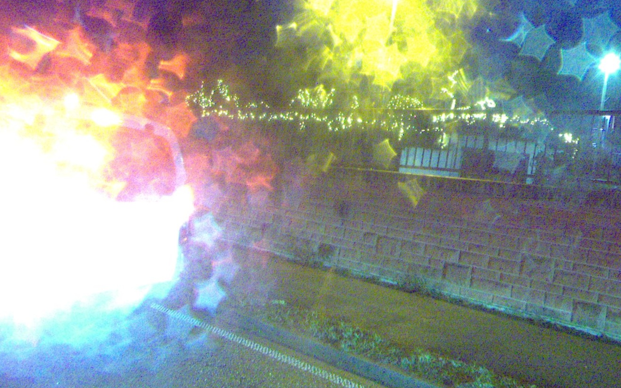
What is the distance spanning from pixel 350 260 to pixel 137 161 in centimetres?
449

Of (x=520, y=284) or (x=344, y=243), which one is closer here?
(x=520, y=284)

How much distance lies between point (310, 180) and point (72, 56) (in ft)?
17.4

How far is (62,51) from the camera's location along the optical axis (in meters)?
3.38

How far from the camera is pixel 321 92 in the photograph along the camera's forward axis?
20880 mm

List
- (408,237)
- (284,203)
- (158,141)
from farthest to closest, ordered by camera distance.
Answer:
(284,203)
(408,237)
(158,141)

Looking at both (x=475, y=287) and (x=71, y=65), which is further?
(x=475, y=287)

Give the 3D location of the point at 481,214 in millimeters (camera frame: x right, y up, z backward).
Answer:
(2405, -288, -6455)

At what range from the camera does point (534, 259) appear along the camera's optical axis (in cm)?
596

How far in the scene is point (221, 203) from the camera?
948cm

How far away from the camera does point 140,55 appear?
41.6m

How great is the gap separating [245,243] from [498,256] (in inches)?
182

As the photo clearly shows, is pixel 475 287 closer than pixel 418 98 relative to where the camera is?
Yes

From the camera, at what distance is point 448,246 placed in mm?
6690

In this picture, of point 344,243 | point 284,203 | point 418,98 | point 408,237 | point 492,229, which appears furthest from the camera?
point 418,98

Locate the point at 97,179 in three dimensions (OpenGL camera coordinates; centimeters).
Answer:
(-152, 10, -348)

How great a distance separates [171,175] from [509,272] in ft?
14.8

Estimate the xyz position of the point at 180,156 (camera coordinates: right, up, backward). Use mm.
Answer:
(-1146, 318, -4244)

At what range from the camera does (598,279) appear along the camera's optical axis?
5.57 meters

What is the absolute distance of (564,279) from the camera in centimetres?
577

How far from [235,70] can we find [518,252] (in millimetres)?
18094

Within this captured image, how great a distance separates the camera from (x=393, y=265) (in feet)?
23.6

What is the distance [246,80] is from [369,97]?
8.47 meters
